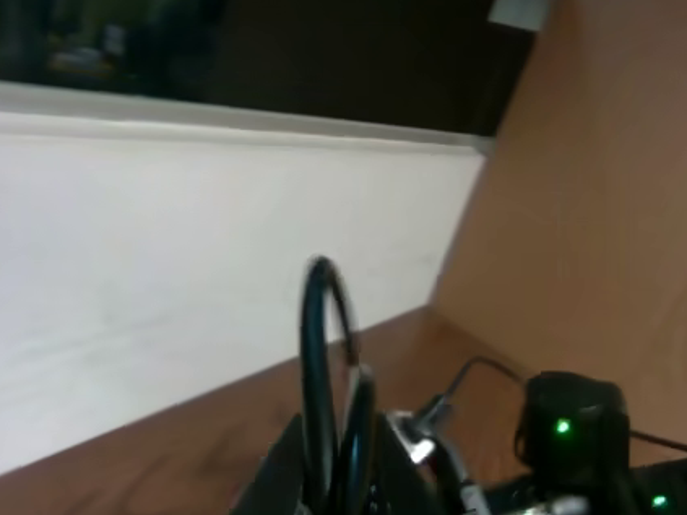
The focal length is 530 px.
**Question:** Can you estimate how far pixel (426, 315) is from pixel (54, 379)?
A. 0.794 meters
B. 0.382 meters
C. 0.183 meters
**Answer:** A. 0.794 meters

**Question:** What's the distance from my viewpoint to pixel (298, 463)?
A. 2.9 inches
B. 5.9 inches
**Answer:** A. 2.9 inches

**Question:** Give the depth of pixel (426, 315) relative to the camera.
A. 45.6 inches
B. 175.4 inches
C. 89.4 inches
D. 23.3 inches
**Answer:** A. 45.6 inches

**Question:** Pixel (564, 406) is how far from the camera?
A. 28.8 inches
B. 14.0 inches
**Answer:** B. 14.0 inches

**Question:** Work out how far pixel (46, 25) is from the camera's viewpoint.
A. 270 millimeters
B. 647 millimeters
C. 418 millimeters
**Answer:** C. 418 millimeters

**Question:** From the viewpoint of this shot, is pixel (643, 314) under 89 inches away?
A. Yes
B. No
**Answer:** A. Yes

